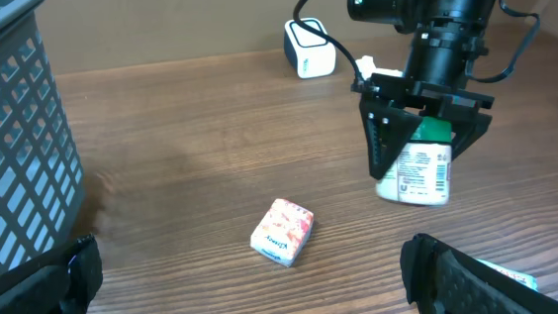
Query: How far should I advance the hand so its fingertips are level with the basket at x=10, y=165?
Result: 0.166 m
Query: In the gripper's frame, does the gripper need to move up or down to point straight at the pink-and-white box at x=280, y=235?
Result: down
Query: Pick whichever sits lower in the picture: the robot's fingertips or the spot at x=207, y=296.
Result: the spot at x=207, y=296
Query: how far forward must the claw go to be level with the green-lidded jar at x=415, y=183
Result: 0.178 m
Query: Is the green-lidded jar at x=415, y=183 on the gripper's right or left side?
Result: right
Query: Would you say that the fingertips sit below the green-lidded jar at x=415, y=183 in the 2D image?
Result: yes
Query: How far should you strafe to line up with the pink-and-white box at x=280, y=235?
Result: 0.029 m right
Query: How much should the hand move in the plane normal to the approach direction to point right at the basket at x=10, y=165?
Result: 0.214 m left, then 0.072 m down
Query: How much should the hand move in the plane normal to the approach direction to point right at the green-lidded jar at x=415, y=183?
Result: 0.148 m right, then 0.098 m down
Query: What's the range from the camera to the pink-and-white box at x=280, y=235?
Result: 0.396 m
